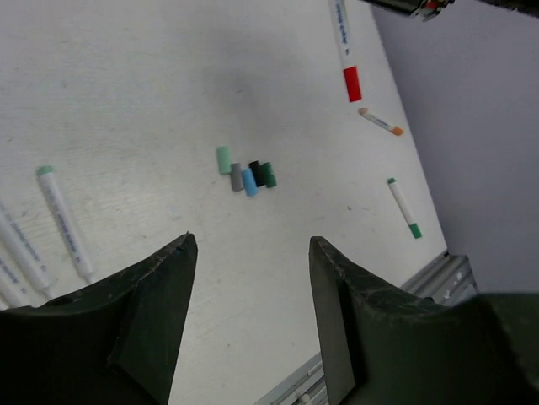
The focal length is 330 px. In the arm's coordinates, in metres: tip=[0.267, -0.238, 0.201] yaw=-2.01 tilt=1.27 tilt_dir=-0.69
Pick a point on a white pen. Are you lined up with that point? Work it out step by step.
White pen: pixel (64, 218)
Where the gripper would land if it went straight down: (123, 272)
Error right in the picture ≈ -0.053 m
Error up in the picture ≈ 0.038 m
Picture right, in the arm's axes = (cos(yaw), sin(yaw)) = (cos(-2.01), sin(-2.01)) = (-0.425, -0.905)
Picture up, in the arm's axes = (-sin(yaw), cos(yaw)) = (0.905, -0.425)
Move = error right × picture right + error up × picture up = -0.053 × (-0.425, -0.905) + 0.038 × (0.905, -0.425) = (0.057, 0.032) m
Goal = tip + move = (0.267, -0.238) + (0.057, 0.032) = (0.324, -0.206) m
Length of the move = √(0.057² + 0.032²) = 0.065 m
Lined up (within 0.02 m)? 0.065 ≥ 0.02, so no
